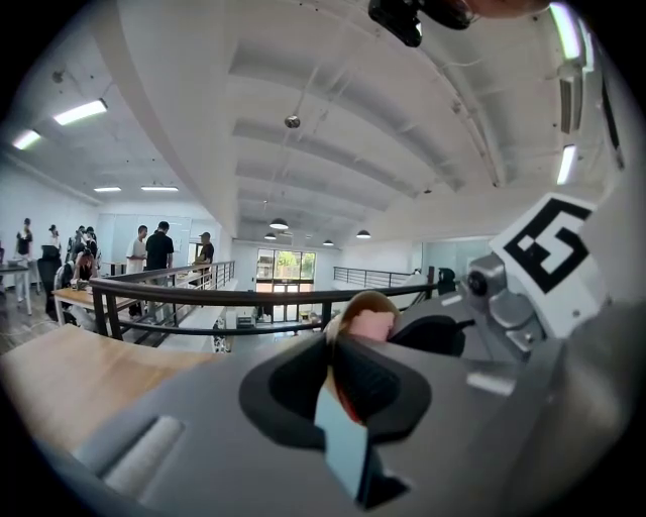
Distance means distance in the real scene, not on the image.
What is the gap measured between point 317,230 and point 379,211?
3.16 meters

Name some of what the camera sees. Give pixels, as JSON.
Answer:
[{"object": "bowl", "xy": [370, 301]}]

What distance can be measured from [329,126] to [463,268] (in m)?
6.97

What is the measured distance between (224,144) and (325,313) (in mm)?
3671

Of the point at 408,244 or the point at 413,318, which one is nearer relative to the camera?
the point at 413,318

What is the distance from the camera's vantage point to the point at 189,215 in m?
4.17

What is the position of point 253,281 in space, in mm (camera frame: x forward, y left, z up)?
(7184, 3717, -1144)

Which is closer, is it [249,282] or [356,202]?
[356,202]

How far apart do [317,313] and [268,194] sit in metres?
7.27

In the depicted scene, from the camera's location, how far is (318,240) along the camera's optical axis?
773.3 cm

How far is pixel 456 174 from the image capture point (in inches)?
128.77

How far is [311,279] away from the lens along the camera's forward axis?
791.7 cm

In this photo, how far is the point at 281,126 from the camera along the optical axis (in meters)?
2.60

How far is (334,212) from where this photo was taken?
6.81 m

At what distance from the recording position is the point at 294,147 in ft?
10.19

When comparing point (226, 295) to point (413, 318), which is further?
point (226, 295)

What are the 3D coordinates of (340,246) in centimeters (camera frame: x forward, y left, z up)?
(795.2, -67.4, 61.2)

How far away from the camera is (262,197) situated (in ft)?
18.34
